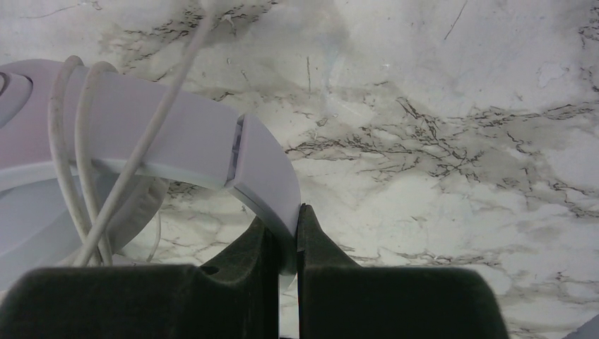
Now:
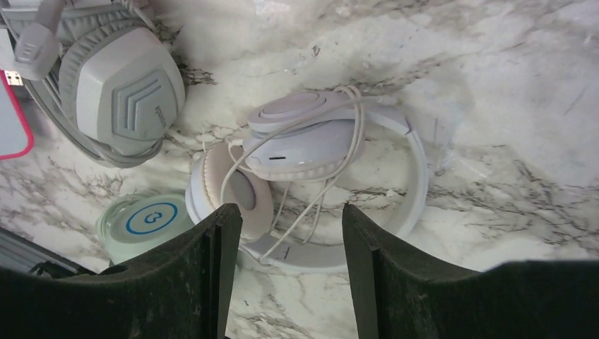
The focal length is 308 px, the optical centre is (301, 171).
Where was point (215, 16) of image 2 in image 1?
out of view
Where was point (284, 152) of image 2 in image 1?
moved
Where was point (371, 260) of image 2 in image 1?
on the gripper
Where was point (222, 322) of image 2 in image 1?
on the gripper
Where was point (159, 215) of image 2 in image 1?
out of view
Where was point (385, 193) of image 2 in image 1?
hidden
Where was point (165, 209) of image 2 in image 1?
out of view
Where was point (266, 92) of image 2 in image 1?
[66, 41]
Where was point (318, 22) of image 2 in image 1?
out of view
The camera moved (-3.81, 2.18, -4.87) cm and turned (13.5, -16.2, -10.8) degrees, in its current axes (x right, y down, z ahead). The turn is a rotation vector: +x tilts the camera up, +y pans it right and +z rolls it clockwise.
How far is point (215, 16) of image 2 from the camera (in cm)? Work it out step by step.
Same point in image 1: out of view, so can't triangulate
Depth ≈ 26.3 cm
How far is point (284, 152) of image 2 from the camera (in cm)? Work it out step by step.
Same point in image 1: it moved, so can't triangulate
Depth ≈ 19.8 cm
